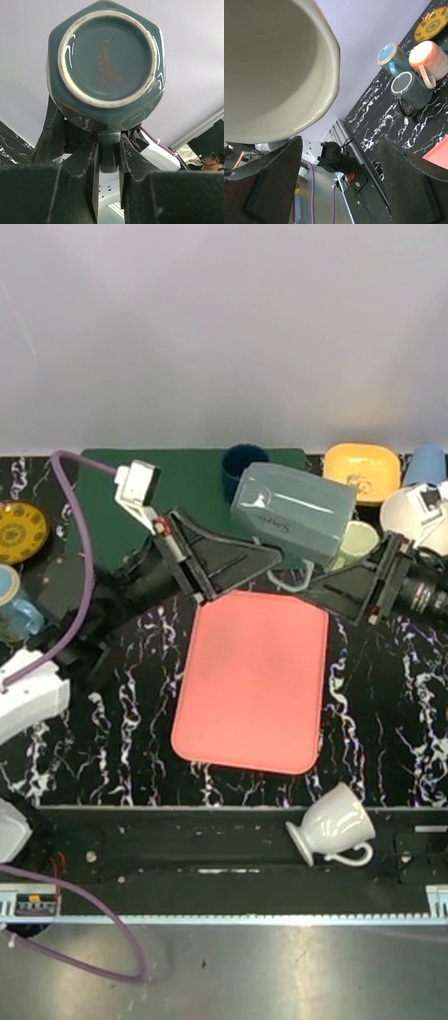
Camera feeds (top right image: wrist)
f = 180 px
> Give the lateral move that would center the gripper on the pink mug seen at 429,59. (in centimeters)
Right 23.5 centimeters
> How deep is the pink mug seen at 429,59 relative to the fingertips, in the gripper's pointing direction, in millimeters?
~341 millimeters
